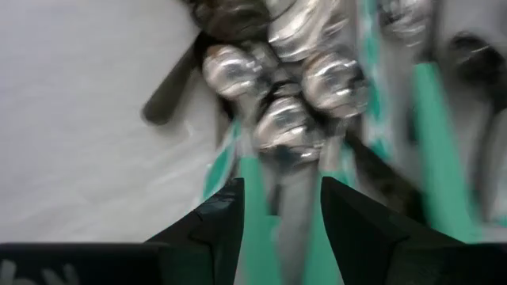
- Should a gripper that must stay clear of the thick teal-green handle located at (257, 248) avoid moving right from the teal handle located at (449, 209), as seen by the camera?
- no
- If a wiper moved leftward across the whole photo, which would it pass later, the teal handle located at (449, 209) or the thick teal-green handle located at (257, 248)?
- the thick teal-green handle
